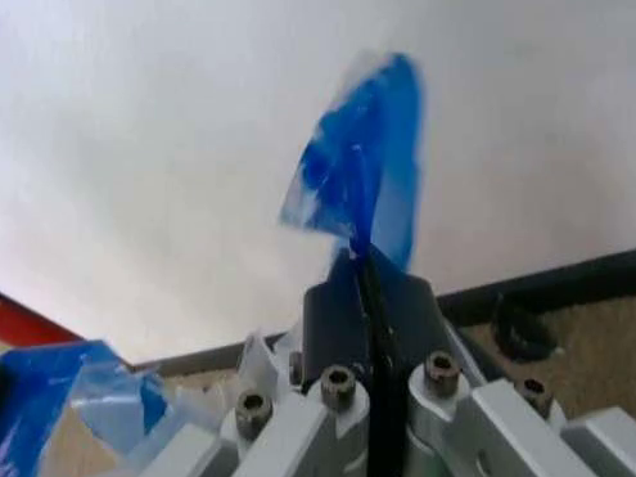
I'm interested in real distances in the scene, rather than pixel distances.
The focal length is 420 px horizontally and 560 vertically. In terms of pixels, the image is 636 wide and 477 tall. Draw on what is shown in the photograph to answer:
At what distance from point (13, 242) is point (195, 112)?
0.412m

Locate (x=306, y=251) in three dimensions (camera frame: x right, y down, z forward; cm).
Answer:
(-1.2, 1.0, 43.5)

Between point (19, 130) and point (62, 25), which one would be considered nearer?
point (62, 25)

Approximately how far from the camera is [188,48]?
0.292 metres

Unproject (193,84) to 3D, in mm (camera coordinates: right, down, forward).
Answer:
(-93, -86, 313)

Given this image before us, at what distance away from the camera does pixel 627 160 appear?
0.282 meters

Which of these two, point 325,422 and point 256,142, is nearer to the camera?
point 325,422

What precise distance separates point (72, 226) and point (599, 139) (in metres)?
0.535

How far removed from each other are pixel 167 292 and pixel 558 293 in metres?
0.474

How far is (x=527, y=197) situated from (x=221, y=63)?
0.787 feet

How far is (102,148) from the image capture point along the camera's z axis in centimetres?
38.7

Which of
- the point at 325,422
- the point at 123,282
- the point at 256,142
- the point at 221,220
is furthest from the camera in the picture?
the point at 123,282

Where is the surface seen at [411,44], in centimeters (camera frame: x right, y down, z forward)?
(5.7, -8.8, 25.7)

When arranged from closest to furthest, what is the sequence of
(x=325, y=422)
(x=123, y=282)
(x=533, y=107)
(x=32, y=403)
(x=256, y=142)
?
1. (x=325, y=422)
2. (x=32, y=403)
3. (x=533, y=107)
4. (x=256, y=142)
5. (x=123, y=282)

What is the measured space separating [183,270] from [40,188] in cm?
16.7

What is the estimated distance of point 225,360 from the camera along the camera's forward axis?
71.6 cm

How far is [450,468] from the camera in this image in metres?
0.087

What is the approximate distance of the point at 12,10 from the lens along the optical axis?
0.301 m

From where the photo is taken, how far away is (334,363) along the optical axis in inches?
3.89

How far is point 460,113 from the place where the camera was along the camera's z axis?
0.282 m

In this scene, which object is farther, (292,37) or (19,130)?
(19,130)

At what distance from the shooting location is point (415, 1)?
240mm

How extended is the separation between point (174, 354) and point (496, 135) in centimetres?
64.5
